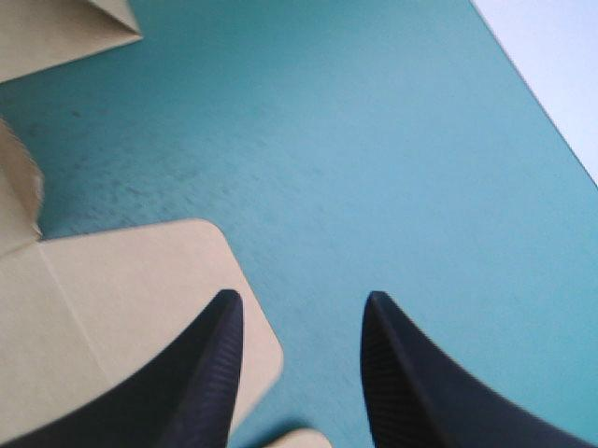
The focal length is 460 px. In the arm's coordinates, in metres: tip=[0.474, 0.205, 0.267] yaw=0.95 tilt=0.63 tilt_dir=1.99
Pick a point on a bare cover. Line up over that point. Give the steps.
Bare cover: at (159, 289)
Going straight down, the gripper lands at: (196, 296)
Offset right in the image ≈ -0.023 m
Offset up in the image ≈ 0.005 m
Image right, in the arm's axes = (cos(yaw), sin(yaw)) = (cos(0.95), sin(0.95)) = (0.582, 0.813)
Image up, in the arm's axes = (-sin(yaw), cos(yaw)) = (-0.813, 0.582)
Move = offset right · image right + offset up · image up = -0.023 · (0.582, 0.813) + 0.005 · (-0.813, 0.582) = (-0.017, -0.016) m
New position = tip + move = (0.474, 0.205) + (-0.017, -0.016) = (0.457, 0.189) m
Length of the move = √((-0.017)² + (-0.016)²) = 0.023 m
Already lined up (within 0.02 m)? 0.023 ≥ 0.02, so no
